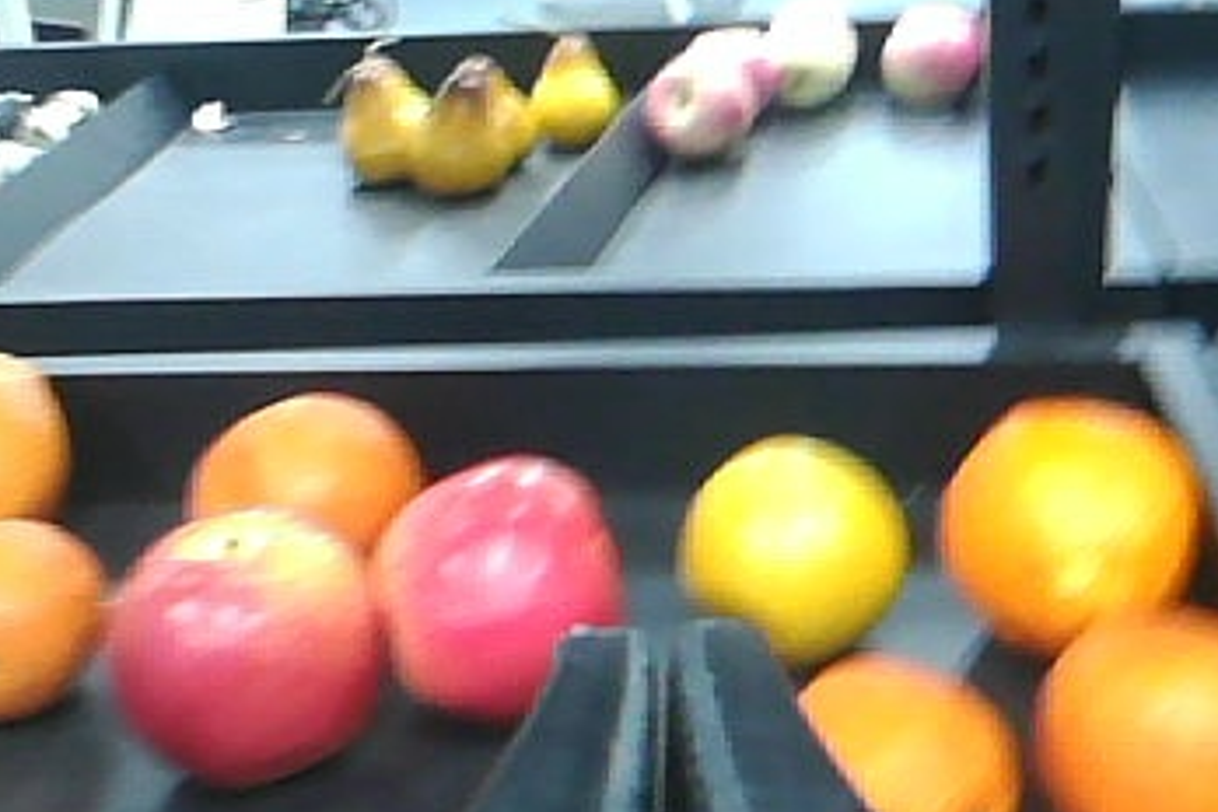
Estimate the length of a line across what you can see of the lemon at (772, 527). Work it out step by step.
Real size ≈ 8.4 cm
Endpoints: (701, 483), (891, 601)
Size in the image = √((891 - 701)² + (601 - 483)²) = 224 px
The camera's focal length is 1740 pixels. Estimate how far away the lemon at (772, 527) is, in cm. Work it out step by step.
Distance from the camera = focal length × real size / size in the image = 1740 × 8.4 / 224 = 65.2 cm
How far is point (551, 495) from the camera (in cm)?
63.0
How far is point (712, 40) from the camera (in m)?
1.472
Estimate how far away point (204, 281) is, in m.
1.163
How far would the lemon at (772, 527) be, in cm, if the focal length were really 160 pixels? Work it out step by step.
Distance from the camera = focal length × real size / size in the image = 160 × 8.4 / 224 = 6.0 cm
